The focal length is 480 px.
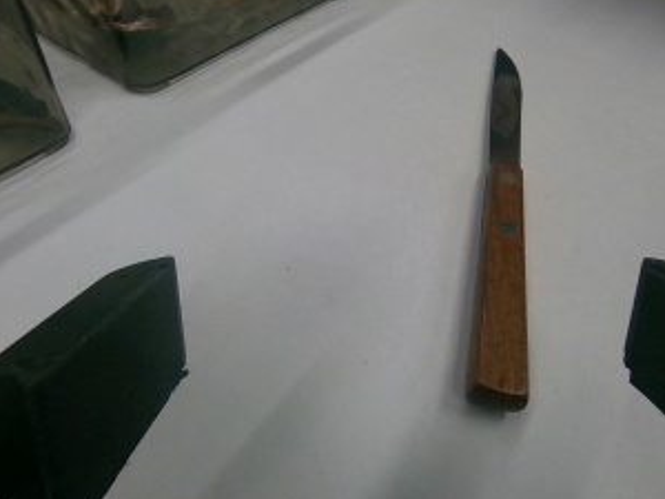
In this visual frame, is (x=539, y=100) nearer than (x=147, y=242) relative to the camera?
No

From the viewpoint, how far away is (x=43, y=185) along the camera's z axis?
0.168 meters

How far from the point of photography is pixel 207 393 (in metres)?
0.128

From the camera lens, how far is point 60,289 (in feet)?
0.471

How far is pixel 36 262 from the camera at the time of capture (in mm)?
148

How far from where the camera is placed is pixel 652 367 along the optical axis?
0.247 feet

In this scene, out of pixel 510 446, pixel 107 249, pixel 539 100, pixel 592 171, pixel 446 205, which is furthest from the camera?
pixel 539 100

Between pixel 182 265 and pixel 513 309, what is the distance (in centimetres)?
10.2

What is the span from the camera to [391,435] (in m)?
0.124

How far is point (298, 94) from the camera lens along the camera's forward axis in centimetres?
21.4

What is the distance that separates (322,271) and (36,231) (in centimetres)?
9.1

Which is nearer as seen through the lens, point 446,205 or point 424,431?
point 424,431

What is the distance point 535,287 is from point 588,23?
8.96 inches

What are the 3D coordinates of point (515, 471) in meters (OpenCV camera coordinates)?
(0.047, 0.057, 0.121)

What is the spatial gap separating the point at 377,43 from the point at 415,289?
0.507ft

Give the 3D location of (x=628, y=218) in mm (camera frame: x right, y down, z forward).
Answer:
(118, -12, 184)

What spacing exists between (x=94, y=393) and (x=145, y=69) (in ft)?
0.542

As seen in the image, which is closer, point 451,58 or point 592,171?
point 592,171

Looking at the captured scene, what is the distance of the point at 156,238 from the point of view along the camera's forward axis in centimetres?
15.8

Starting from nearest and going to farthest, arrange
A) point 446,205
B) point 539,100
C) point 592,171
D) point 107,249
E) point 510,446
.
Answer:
point 510,446, point 107,249, point 446,205, point 592,171, point 539,100

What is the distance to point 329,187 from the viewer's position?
0.180 metres

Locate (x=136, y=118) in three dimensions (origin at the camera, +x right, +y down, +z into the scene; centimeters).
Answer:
(-7.8, -5.2, 19.4)

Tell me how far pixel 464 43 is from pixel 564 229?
13.6cm
